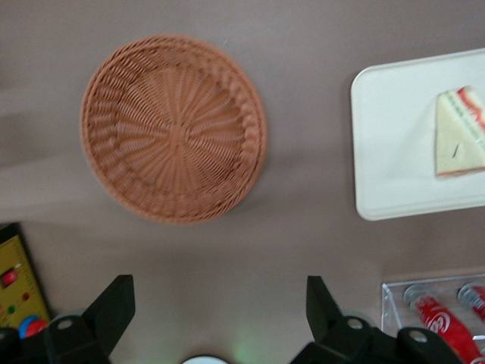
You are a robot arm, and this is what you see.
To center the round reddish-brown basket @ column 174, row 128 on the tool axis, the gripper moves 103 millimetres to the left and 92 millimetres up.
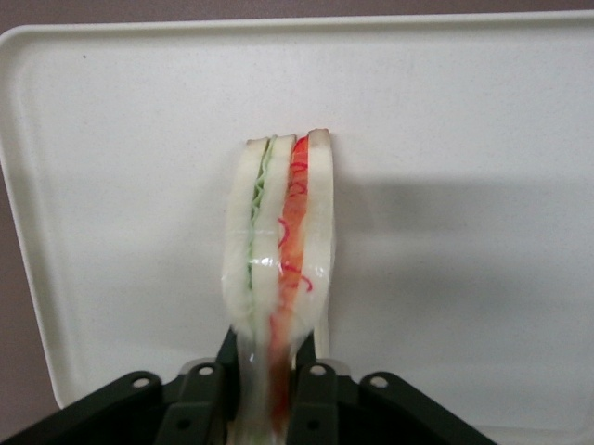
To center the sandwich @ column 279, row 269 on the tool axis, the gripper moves 4 millimetres to the right and 38 millimetres up.
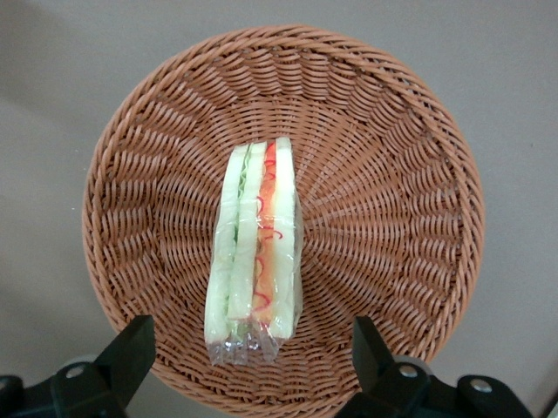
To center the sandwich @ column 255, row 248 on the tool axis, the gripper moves 3 millimetres to the left and 25 millimetres up.
